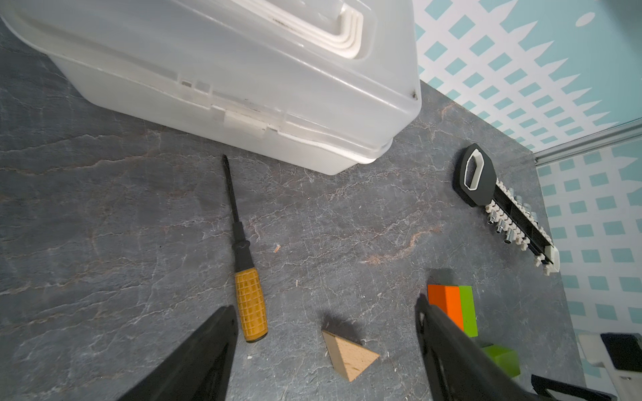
Depth to pixel (364,290), please. Answer in millimetres. Leave out the unit. 270
What's the camera depth reading for pixel (514,345) in millimetres? Leave out the unit. 389
How long would a straight line from pixel (514,345) to pixel (252,31) be in millimetres? Leave out the unit. 562
Looking at this photo, is pixel (252,31) farther from the camera than pixel (199,313)? (Y/N) N.
How far is pixel (291,377) from me, looking through this camera in millimetres? Leave out the unit. 210
Is pixel (247,51) at a shallower depth than pixel (472,375)? (Y/N) N.
